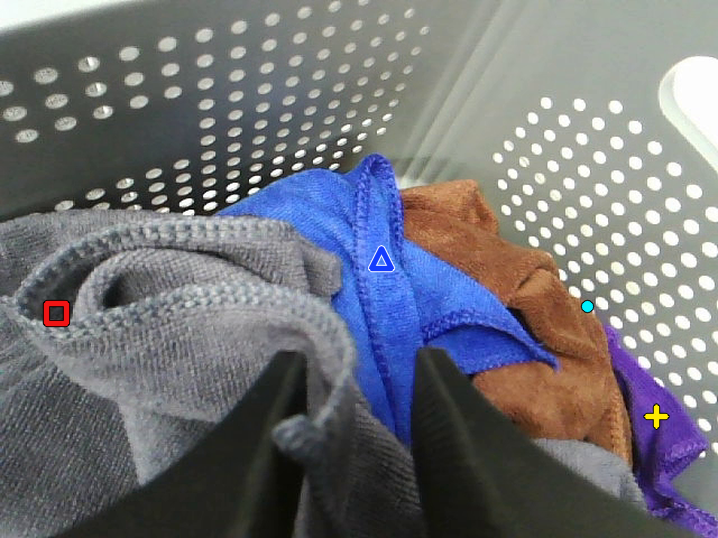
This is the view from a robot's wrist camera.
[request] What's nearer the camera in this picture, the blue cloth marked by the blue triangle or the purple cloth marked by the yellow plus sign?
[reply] The blue cloth
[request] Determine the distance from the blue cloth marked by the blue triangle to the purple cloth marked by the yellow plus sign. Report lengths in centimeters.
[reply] 13.8 centimetres
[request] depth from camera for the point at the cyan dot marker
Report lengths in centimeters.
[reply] 24.1 centimetres
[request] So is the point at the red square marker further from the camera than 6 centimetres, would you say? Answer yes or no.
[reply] Yes
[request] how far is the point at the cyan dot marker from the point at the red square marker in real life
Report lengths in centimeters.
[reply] 20.2 centimetres
